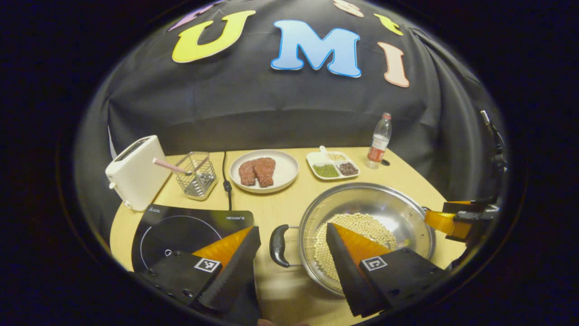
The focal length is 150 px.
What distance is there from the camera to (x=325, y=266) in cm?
17.5

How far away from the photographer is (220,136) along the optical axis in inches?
21.25

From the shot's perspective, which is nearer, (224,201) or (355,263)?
(355,263)

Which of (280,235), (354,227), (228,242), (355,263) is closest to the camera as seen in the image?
(355,263)

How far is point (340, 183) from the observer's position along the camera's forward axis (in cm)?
42.4

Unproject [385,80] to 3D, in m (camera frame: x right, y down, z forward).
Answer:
(0.459, -0.458, 0.464)

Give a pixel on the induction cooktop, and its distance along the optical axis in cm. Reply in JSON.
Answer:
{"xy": [181, 228], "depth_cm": 19.5}

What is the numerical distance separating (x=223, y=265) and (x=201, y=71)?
644mm

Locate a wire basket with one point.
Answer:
(196, 175)

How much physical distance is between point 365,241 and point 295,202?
26.9cm

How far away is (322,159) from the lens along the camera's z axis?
1.712 ft

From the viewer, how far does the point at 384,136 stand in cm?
41.5

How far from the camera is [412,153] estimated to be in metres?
0.71

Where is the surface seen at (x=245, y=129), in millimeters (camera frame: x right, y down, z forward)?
(-174, -160, 541)

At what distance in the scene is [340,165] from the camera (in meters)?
0.48

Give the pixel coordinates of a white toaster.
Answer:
(133,172)

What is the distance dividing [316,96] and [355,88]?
0.622 ft

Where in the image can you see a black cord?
(227,186)

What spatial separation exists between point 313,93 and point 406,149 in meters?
0.71

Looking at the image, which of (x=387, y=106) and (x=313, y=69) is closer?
(x=313, y=69)

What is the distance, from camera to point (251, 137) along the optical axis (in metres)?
0.56
